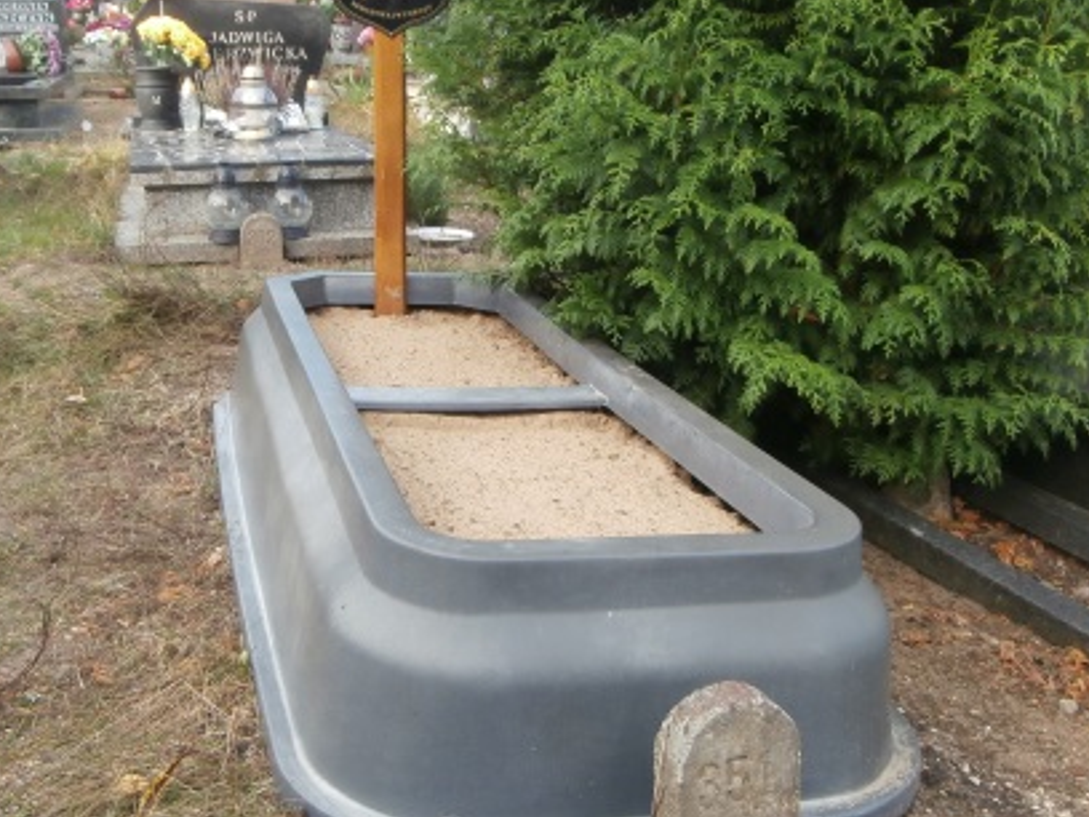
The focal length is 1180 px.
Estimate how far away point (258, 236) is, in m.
5.255
